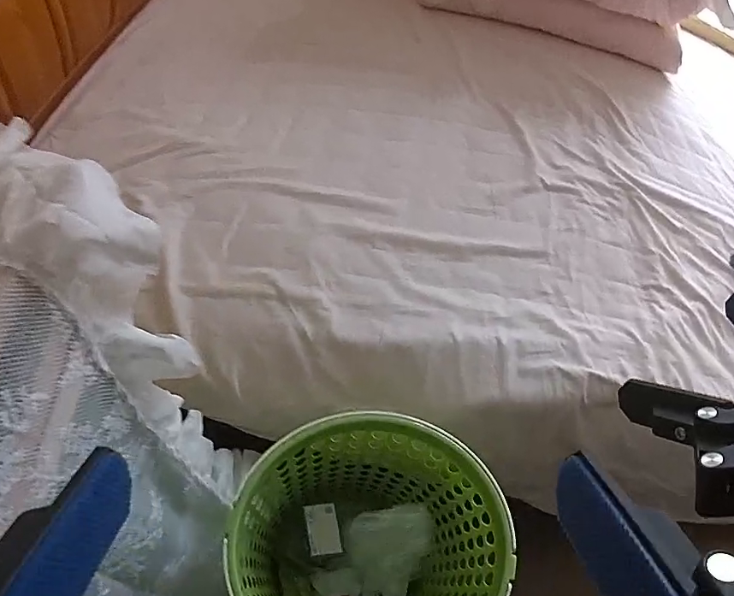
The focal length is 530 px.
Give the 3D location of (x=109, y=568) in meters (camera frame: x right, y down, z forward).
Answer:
(-0.176, 0.186, 0.297)

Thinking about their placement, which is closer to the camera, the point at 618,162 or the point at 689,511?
the point at 689,511

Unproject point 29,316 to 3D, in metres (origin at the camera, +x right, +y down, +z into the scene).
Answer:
(-0.165, 0.008, 0.221)

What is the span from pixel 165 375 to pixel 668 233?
0.74 meters

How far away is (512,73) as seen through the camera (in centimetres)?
90.6

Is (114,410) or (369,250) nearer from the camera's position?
(114,410)

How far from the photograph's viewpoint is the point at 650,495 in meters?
0.60

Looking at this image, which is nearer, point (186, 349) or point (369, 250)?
point (186, 349)

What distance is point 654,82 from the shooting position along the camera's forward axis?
999 mm

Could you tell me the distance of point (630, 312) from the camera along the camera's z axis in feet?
2.07

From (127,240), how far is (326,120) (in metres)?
0.56

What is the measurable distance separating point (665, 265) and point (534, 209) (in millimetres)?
220

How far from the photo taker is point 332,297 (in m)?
0.59

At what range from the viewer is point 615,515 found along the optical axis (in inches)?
3.48

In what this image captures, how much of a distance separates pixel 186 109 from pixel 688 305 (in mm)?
800

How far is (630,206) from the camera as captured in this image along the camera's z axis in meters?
0.75

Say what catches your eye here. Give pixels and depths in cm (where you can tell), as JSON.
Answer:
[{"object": "pink sheet", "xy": [438, 185], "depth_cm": 71.3}, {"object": "clear plastic bag", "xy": [387, 534]}]

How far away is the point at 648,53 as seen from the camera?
99.1 cm
